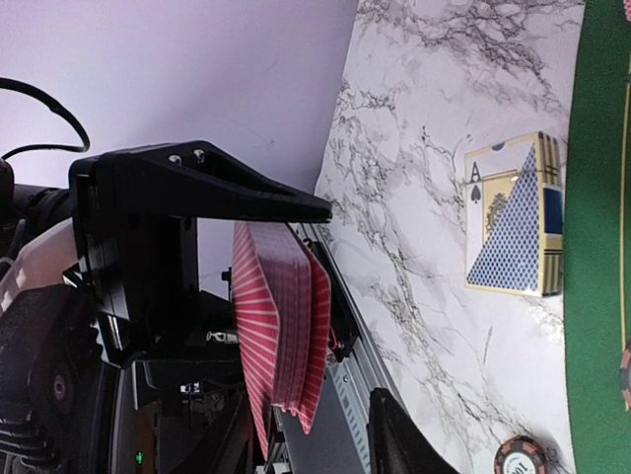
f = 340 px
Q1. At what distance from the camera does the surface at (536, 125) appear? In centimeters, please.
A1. Maybe 17.0 centimeters.

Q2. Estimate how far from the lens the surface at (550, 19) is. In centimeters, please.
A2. I'd say 14.5 centimeters.

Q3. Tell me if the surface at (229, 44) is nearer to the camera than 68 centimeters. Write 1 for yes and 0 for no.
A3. 1

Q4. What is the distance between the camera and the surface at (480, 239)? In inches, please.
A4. 7.7 inches or so.

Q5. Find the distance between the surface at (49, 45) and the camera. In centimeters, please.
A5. Looks like 37.0 centimeters.

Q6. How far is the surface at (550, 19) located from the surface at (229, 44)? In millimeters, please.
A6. Best guess: 442 millimeters.

